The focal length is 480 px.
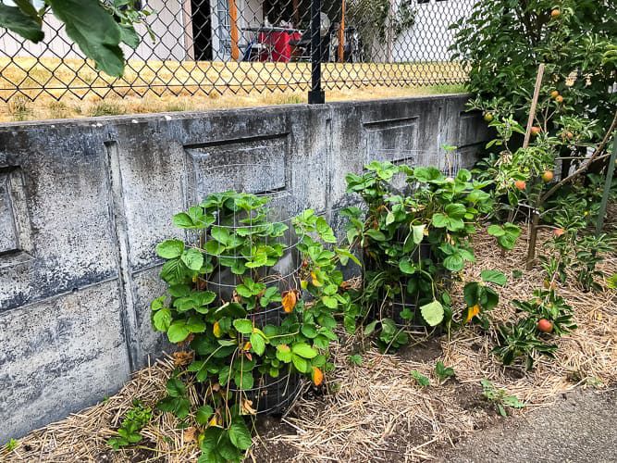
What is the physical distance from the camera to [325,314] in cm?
215

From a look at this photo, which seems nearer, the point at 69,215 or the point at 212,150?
the point at 69,215

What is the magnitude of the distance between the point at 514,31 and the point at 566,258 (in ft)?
6.79

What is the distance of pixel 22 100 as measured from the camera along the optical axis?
237 centimetres

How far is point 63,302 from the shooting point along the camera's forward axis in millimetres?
2053

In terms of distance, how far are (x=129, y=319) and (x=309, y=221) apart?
98 cm

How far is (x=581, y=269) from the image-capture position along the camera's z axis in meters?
3.50

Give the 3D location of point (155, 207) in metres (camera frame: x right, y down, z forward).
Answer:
(-0.73, -0.11, 2.30)

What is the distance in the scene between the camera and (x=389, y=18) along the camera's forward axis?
16.5 feet

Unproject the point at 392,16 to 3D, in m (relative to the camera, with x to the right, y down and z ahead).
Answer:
(0.89, -2.27, 5.09)

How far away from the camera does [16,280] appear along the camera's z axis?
1.89 meters

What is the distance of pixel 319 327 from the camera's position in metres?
2.25

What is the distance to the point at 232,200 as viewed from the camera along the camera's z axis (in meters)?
2.12

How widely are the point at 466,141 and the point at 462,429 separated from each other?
2.89m

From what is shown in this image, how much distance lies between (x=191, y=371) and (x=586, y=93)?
371cm

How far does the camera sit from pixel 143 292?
2.33 metres

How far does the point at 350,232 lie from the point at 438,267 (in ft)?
1.77

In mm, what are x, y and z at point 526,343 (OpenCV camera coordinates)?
(1193, 609, 2641)

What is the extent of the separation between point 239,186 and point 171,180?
0.42 m

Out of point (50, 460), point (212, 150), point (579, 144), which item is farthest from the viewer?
point (579, 144)

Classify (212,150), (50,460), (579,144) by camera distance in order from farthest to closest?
(579,144) → (212,150) → (50,460)

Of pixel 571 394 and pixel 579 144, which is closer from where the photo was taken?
pixel 571 394

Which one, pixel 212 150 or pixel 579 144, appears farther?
pixel 579 144
